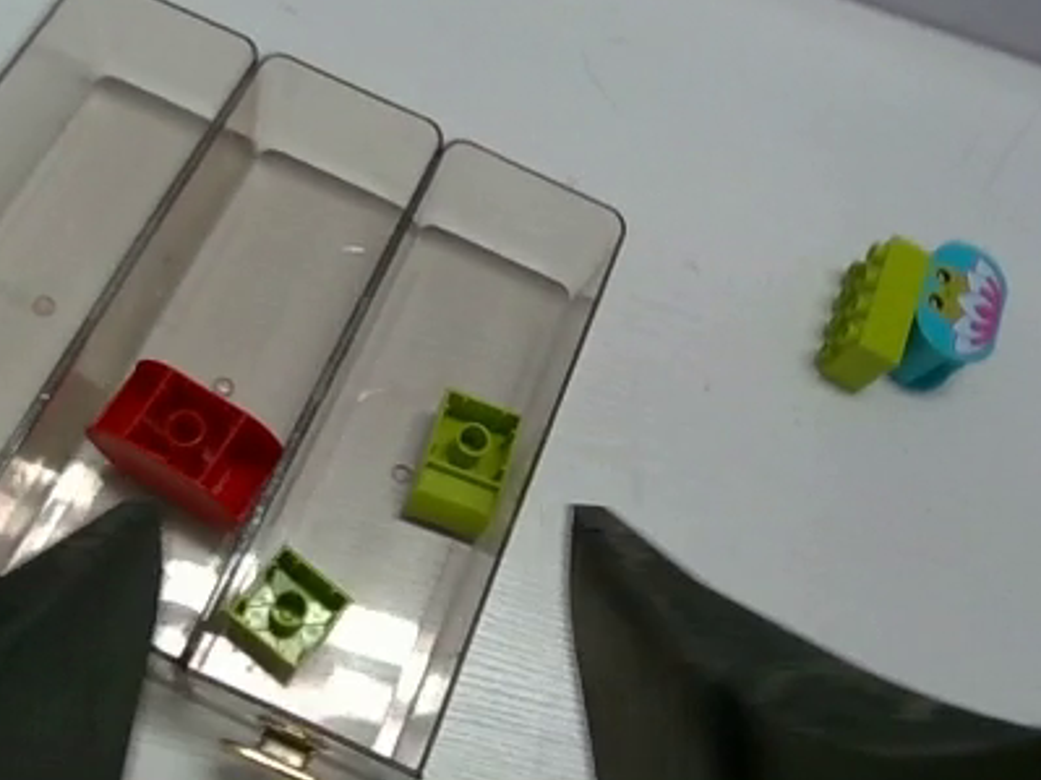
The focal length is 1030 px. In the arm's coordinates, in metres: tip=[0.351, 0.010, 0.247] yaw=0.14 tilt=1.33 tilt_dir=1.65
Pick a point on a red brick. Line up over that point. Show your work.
Red brick: pixel (186, 442)
Spot straight below the gripper: (254, 727)
Offset right in the image: about -0.030 m
Offset up in the image: about 0.096 m
Image right, in the arm's axes = (cos(yaw), sin(yaw)) = (cos(0.14), sin(0.14)) = (0.990, 0.140)
Image up, in the arm's axes = (-sin(yaw), cos(yaw)) = (-0.140, 0.990)
Move = offset right * image right + offset up * image up = -0.030 * (0.990, 0.140) + 0.096 * (-0.140, 0.990) = (-0.043, 0.091) m
Goal = tip + move = (0.351, 0.010) + (-0.043, 0.091) = (0.308, 0.101) m
Distance to move = sqrt((-0.043)^2 + 0.091^2) = 0.101 m
Lined up before the move (within 0.02 m)? 0.101 >= 0.02, so no
